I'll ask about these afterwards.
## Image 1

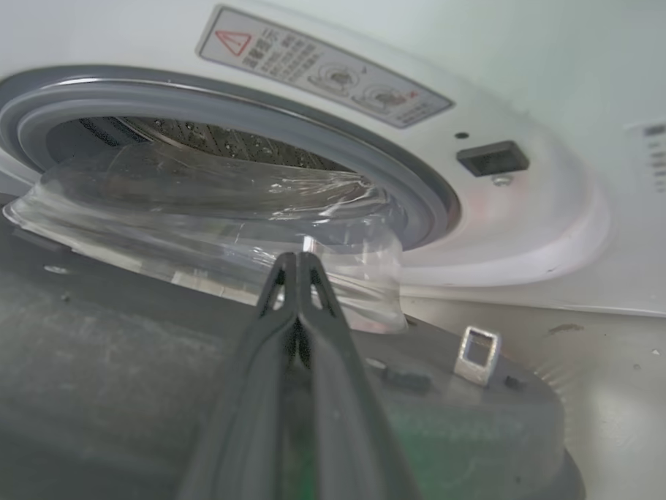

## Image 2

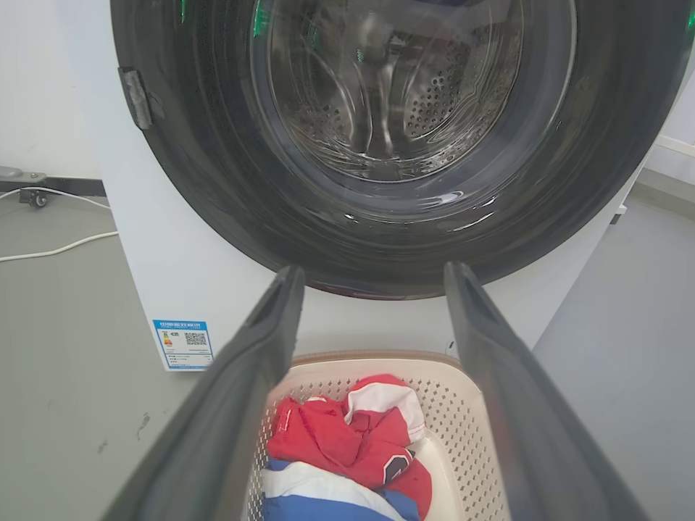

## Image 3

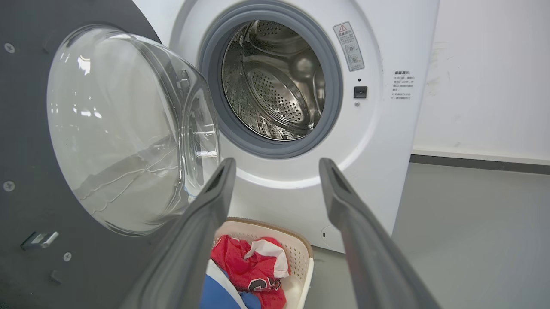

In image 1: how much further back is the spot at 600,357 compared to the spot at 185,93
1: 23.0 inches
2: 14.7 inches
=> 2
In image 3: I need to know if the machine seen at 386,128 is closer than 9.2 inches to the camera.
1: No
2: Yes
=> 1
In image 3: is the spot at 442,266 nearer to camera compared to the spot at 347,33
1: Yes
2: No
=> 2
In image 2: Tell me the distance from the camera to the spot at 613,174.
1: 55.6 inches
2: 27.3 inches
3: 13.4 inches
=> 3
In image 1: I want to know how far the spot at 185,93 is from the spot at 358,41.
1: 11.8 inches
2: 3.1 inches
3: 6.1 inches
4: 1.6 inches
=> 2
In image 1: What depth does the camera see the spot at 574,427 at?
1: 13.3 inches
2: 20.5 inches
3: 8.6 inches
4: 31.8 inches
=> 2
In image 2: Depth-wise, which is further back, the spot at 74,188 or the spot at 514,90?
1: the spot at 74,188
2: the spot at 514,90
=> 1
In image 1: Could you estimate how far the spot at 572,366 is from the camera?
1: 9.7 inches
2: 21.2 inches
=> 2
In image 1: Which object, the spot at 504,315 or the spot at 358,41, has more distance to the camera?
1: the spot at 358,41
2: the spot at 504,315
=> 2
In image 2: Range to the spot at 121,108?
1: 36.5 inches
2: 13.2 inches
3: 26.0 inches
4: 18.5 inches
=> 2
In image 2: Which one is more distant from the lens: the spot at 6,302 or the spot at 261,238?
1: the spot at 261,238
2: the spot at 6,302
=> 2
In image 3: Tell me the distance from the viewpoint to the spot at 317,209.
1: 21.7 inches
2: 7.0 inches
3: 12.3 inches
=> 1
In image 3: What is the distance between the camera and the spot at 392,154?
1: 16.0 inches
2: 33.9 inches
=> 1
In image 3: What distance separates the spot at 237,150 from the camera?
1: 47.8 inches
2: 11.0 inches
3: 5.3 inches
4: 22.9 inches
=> 4
